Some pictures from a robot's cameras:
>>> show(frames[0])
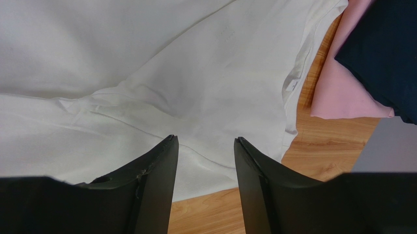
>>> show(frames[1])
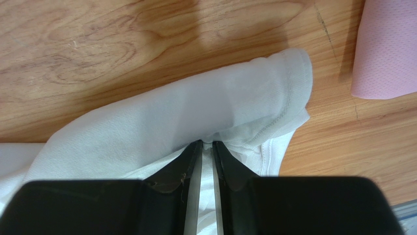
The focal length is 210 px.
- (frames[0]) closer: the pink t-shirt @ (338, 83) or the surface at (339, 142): pink t-shirt @ (338, 83)
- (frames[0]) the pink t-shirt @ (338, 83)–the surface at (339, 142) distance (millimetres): 166
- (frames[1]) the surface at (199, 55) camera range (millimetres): 108
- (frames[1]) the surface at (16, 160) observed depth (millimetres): 124
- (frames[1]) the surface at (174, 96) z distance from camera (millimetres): 114
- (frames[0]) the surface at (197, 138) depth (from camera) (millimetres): 207
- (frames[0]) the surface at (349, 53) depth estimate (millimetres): 226
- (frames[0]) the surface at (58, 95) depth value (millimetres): 136
